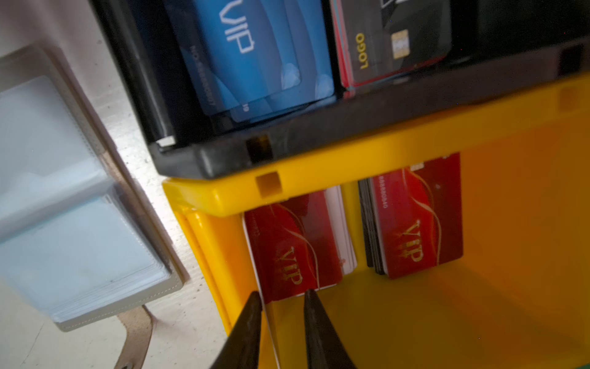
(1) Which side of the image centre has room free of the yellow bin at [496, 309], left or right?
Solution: Left
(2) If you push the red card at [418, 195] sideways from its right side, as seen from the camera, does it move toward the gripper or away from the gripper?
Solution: Toward the gripper
